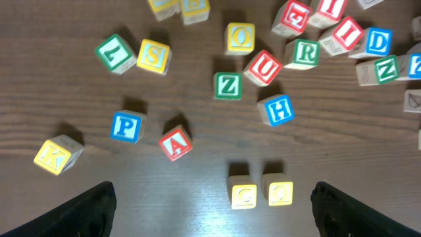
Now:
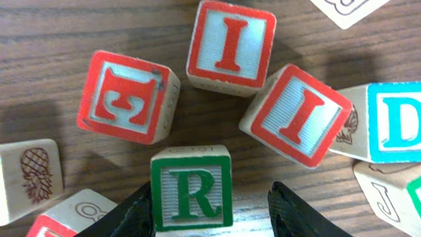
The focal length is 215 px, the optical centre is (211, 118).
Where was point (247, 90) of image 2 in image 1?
[331, 23]
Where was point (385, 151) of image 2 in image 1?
[370, 49]
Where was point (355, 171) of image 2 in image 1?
[356, 66]
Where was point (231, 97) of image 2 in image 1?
[317, 28]
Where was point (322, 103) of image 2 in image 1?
[355, 30]
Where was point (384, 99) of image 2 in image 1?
[373, 32]
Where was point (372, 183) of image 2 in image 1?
[362, 67]
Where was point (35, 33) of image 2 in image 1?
out of view
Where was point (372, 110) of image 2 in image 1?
[369, 35]
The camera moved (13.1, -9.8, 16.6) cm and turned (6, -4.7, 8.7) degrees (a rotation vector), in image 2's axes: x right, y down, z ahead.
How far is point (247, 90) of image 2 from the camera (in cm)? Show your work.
Same point in image 1: (331, 23)
Lens distortion: small
With the camera's turn undone = (331, 23) rotated by (-6, 4.7, -8.7) degrees = (335, 27)
Disparity in x = 335 - 247 = 88 px
Pixels from centre = 335 - 211 = 124 px
Depth = (focal length * move right - pixels from centre * move ahead) / disparity = (215 * 13.1 - 124 * 16.6) / 88 = (2816.5 - 2058.4) / 88 = 758.1 / 88 = 8.6 cm
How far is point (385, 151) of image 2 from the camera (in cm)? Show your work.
Same point in image 1: (370, 49)
Lens distortion: small
With the camera's turn undone = (370, 49) rotated by (-6, 4.7, -8.7) degrees = (381, 44)
Disparity in y = 44 - 151 = -107 px
Pixels from centre = 44 - 118 = -74 px
Depth = (focal length * move down - pixels from centre * move ahead) / disparity = (215 * (-9.8) - (-74) * 16.6) / (-107) = (-2107 - (-1228.4)) / (-107) = -878.6 / (-107) = 8.2 cm
